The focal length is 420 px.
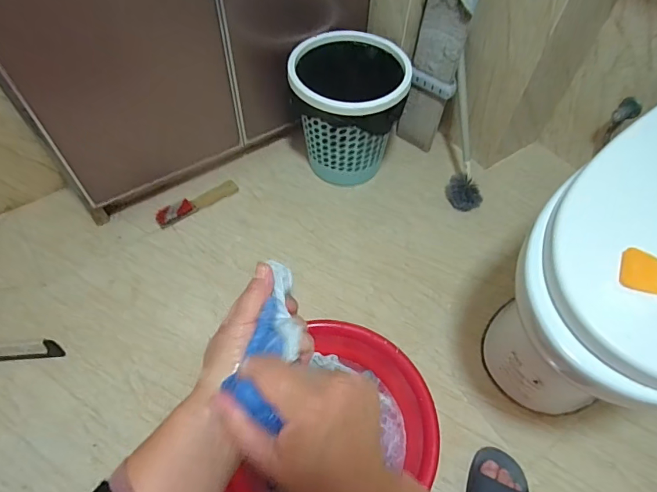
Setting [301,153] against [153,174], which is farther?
[301,153]

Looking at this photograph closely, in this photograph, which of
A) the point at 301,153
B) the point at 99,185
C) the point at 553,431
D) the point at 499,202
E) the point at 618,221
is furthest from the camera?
the point at 301,153

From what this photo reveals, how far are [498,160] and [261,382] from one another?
107.1 centimetres

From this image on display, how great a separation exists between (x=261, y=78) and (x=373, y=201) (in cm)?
41.0

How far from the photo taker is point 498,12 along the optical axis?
3.021 feet

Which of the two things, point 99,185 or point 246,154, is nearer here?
point 99,185

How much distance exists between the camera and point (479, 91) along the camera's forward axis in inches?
41.32

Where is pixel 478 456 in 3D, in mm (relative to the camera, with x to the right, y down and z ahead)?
(271, 380, 720)

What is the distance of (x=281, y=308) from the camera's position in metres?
0.345

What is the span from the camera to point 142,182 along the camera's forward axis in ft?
3.377

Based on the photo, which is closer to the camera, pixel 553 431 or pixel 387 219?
pixel 553 431

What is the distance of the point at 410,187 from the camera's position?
110.2 cm

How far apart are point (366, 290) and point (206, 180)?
0.492 meters

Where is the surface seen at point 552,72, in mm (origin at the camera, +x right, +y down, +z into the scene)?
(517, -397, 983)

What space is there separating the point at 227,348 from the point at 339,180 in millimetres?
821

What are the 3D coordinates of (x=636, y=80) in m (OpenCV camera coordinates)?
(0.686, -0.365, 0.942)

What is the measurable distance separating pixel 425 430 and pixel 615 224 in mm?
454

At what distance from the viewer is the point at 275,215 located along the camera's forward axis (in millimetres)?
1038

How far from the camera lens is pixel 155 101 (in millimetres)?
977

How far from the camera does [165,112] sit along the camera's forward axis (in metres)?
0.998

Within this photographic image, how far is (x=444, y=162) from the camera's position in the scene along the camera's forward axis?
1.145 metres

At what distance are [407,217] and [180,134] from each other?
1.913 ft

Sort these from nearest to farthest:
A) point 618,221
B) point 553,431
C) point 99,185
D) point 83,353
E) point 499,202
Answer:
point 618,221 → point 553,431 → point 83,353 → point 99,185 → point 499,202
